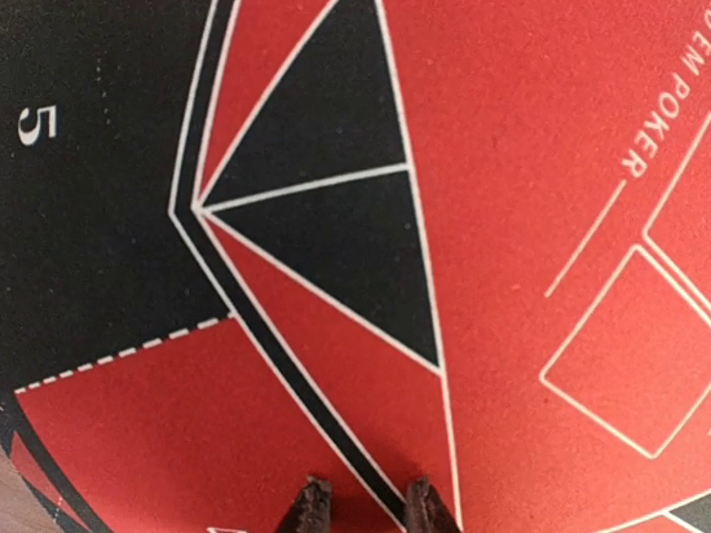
range to pixel [308, 518] ... 7.3 cm
pixel [478, 520] to pixel [308, 518] dist ... 4.5 cm
pixel [111, 234]–pixel [14, 166] distance ... 3.6 cm
estimated depth of pixel [14, 166] ... 8.3 cm
measured depth of pixel [281, 21] ... 7.4 cm
pixel [27, 369] range from camera ... 9.3 cm
